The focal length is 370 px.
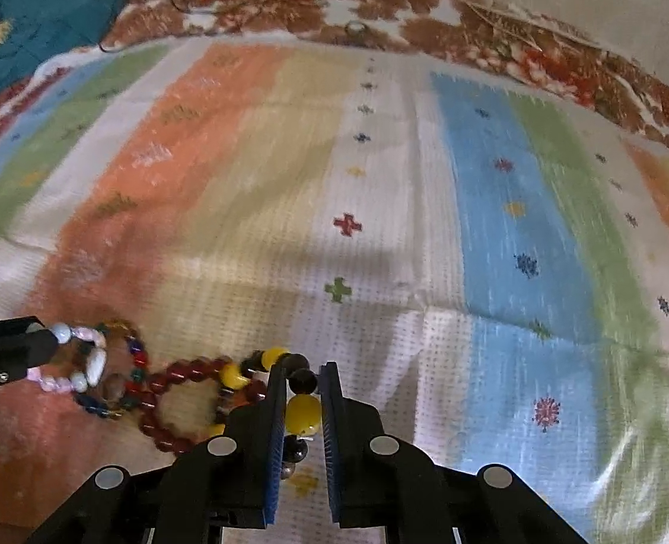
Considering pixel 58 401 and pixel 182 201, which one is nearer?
pixel 58 401

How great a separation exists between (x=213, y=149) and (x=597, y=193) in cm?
41.1

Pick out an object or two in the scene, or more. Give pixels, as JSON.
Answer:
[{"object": "black-and-yellow bead bracelet", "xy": [303, 412]}]

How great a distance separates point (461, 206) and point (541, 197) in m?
0.102

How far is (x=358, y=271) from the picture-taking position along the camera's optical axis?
233 mm

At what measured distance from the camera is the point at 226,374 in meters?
0.185

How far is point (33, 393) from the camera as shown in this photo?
165 millimetres

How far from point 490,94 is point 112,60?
1.913ft

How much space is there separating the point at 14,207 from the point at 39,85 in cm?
39.6

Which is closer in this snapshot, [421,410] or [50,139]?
[421,410]

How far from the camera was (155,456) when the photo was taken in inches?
6.33

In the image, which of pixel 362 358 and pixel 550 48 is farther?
pixel 550 48

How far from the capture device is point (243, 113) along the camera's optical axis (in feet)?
1.114

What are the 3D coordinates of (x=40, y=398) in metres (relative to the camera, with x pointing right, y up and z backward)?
(-0.185, -0.078, -0.164)

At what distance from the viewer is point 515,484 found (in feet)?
0.202

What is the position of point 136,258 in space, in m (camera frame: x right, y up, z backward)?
(-0.140, 0.011, -0.232)

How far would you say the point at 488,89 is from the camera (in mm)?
440

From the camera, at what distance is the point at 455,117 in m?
0.371
